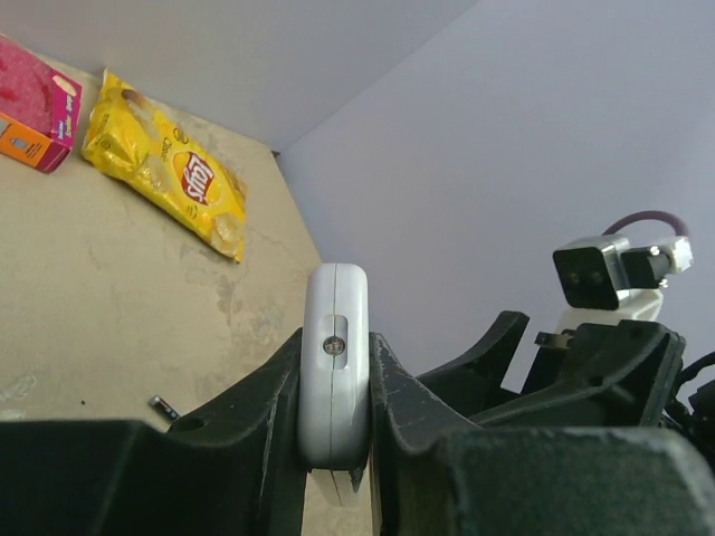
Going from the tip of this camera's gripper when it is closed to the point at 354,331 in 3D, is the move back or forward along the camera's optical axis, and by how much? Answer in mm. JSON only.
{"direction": "back", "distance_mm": 41}

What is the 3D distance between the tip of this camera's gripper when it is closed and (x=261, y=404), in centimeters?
6.3

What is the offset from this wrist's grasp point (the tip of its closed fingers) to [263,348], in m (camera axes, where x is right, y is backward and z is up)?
(-0.123, -0.415, -0.076)

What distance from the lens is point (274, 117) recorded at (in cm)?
79.8

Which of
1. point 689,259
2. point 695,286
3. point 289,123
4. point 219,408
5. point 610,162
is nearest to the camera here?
point 219,408

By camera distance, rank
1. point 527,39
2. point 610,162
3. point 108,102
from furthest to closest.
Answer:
1. point 527,39
2. point 610,162
3. point 108,102

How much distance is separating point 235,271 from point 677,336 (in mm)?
506

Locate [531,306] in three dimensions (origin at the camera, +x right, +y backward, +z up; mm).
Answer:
(273, -712, -58)

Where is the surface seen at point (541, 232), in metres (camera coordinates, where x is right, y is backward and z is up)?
(0.288, -0.707, 0.063)

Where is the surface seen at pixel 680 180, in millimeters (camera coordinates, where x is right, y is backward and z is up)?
(461, -627, 133)

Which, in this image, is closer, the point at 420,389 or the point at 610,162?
the point at 420,389

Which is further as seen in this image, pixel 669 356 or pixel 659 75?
pixel 659 75

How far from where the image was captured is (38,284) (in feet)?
1.19

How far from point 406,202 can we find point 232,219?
0.33m

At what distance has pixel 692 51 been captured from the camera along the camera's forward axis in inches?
24.60

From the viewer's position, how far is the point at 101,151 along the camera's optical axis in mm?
462

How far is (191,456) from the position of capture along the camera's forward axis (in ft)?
0.14

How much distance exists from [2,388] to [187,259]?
24.3 centimetres

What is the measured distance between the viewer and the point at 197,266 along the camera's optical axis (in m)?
0.53

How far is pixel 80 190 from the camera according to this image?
443mm

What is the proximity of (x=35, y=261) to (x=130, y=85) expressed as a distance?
29.1 centimetres

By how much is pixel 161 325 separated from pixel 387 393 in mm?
415

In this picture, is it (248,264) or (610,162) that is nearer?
(248,264)

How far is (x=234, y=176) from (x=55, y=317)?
0.35m

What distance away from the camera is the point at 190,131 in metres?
0.66

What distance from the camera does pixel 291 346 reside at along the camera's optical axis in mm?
128

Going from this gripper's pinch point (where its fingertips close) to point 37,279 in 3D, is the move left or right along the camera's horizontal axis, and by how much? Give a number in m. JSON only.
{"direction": "left", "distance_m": 0.268}
